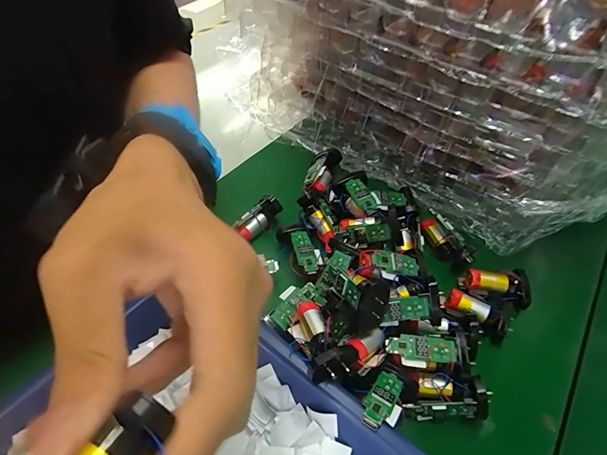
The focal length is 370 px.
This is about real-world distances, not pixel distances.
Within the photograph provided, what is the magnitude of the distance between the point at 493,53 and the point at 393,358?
20.2cm

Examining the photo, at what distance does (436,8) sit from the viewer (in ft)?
0.718

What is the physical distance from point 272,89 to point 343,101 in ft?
0.288

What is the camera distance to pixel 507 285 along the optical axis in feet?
0.940

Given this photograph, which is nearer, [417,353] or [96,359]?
[96,359]

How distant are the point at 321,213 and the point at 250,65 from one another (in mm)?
314

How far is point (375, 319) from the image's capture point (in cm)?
23.3

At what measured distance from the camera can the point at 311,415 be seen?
0.219 metres

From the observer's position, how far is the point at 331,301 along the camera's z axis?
25.0 centimetres

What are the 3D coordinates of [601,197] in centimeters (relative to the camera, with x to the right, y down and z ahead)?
(21.8, -2.2, 26.7)

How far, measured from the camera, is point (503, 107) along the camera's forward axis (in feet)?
0.823

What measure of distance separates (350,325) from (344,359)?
0.097 ft

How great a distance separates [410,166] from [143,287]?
0.283 m

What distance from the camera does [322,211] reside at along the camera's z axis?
32.0cm

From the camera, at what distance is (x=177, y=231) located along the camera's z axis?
0.126 meters

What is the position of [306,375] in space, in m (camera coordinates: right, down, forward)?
(0.002, 0.090, 0.223)

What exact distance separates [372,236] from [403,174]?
11.0 centimetres

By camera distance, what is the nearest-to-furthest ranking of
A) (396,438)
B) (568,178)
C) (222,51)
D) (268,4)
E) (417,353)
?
1. (396,438)
2. (417,353)
3. (568,178)
4. (268,4)
5. (222,51)

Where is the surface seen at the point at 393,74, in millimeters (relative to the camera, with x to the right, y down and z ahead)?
(70, -119, 283)

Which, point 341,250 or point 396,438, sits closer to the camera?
point 396,438

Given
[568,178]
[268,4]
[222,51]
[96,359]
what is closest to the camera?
[96,359]

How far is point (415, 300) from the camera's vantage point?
0.237 metres

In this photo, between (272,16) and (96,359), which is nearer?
(96,359)
